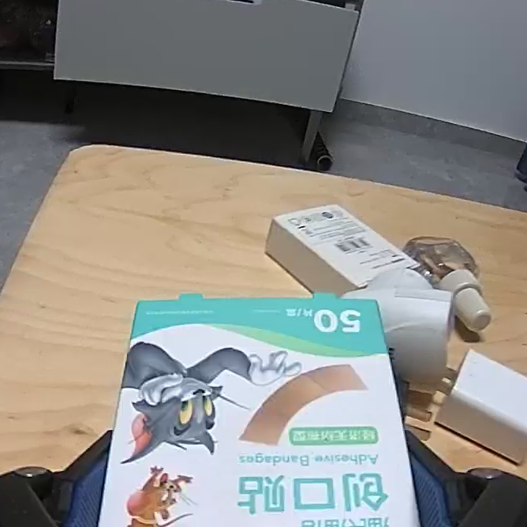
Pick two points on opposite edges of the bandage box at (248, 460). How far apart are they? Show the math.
Actual span ≈ 6.6 cm
Endpoints: (105, 461), (408, 460)
Span in the image = √((408 - 105)² + (461 - 460)²) = 303 px
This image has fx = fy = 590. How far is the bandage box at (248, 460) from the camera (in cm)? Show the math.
Distance from the camera = focal length · actual span / span in the image = 590 · 6.6 / 303 = 12.9 cm
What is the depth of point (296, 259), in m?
0.357
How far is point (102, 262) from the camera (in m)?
0.346
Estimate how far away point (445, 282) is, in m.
0.352
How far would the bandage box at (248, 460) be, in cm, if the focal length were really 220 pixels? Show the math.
Distance from the camera = focal length · actual span / span in the image = 220 · 6.6 / 303 = 4.8 cm
